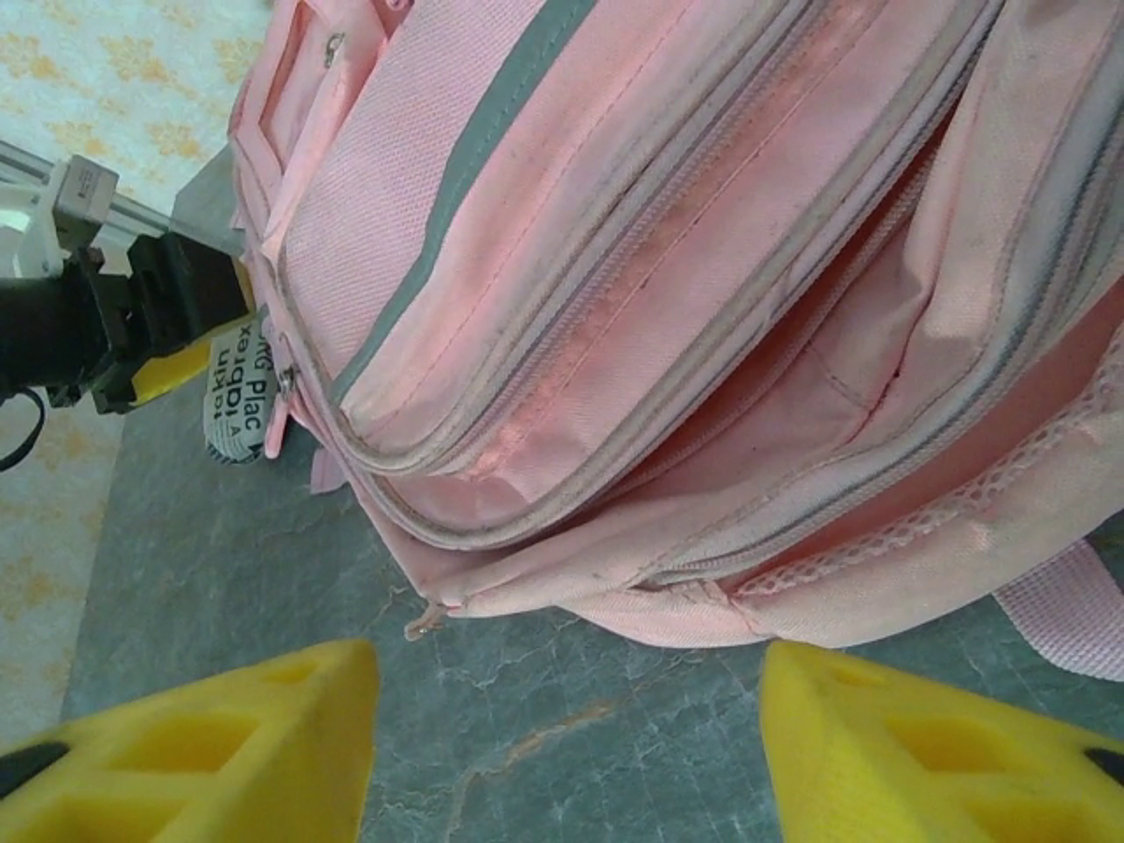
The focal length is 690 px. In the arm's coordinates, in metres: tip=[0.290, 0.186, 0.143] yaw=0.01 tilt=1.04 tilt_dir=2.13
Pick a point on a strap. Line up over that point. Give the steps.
Strap: at (1063, 605)
Going straight down, the gripper lands at: (886, 676)
Gap right in the picture ≈ 0.044 m
Gap up in the picture ≈ 0.016 m
Picture right, in the arm's axes = (cos(yaw), sin(yaw)) = (cos(0.01), sin(0.01)) = (1.000, 0.010)
Picture up, in the arm's axes = (-sin(yaw), cos(yaw)) = (-0.010, 1.000)
Move = gap right * picture right + gap up * picture up = 0.044 * (1.000, 0.010) + 0.016 * (-0.010, 1.000) = (0.044, 0.016) m
Goal = tip + move = (0.290, 0.186) + (0.044, 0.016) = (0.334, 0.202) m
Length of the move = sqrt(0.044^2 + 0.016^2) = 0.047 m
Lined up before the move (within 0.02 m)? 0.047 >= 0.02, so no
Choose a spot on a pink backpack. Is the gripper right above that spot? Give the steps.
Pink backpack: at (692, 320)
Going straight down, the gripper lands at: (886, 676)
Gap right in the picture ≈ -0.007 m
Gap up in the picture ≈ 0.080 m
Picture right, in the arm's axes = (cos(yaw), sin(yaw)) = (cos(0.01), sin(0.01)) = (1.000, 0.010)
Picture up, in the arm's axes = (-sin(yaw), cos(yaw)) = (-0.010, 1.000)
Move = gap right * picture right + gap up * picture up = -0.007 * (1.000, 0.010) + 0.080 * (-0.010, 1.000) = (-0.008, 0.080) m
Goal = tip + move = (0.290, 0.186) + (-0.008, 0.080) = (0.282, 0.266) m
Length of the move = sqrt((-0.008)^2 + 0.080^2) = 0.080 m
Lined up (within 0.02 m)? 0.080 >= 0.02, so no
